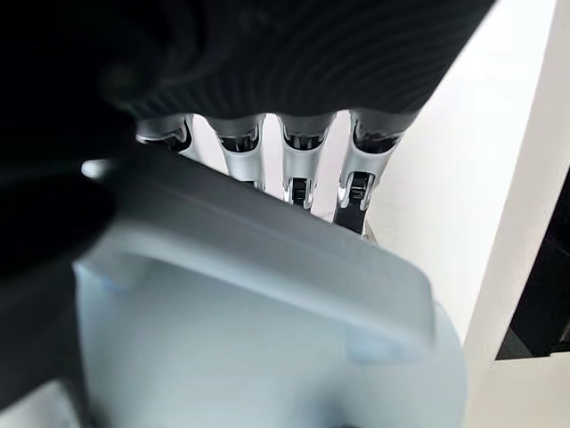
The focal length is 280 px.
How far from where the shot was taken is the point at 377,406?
0.116 metres

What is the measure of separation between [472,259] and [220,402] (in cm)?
33.9

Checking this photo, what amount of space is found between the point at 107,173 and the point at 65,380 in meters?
0.053

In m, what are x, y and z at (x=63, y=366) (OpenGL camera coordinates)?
(-0.051, -0.034, -0.068)

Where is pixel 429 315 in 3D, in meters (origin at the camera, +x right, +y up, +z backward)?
(0.054, -0.030, -0.097)

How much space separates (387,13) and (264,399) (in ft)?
0.395

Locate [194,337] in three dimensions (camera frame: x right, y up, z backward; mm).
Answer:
(-24, -34, -88)

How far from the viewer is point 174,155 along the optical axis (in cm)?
6.6

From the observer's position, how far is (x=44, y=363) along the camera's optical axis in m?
0.065

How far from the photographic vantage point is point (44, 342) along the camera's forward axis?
63mm

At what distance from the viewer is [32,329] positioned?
0.197 feet

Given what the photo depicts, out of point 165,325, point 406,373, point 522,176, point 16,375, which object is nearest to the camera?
point 16,375

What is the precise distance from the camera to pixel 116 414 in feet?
0.311

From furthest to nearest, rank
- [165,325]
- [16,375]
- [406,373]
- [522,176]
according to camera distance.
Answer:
[522,176] → [406,373] → [165,325] → [16,375]

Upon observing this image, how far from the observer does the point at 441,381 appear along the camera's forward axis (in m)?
0.123

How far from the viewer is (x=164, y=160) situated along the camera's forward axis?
0.064 m

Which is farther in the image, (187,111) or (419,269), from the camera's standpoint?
(419,269)

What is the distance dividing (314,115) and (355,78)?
18 millimetres

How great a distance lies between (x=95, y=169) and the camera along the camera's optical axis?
61mm

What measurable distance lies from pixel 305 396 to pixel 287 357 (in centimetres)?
2.0

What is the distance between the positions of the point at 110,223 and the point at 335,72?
5.7 cm

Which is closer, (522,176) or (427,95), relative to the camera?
(427,95)

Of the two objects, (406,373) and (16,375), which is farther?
(406,373)
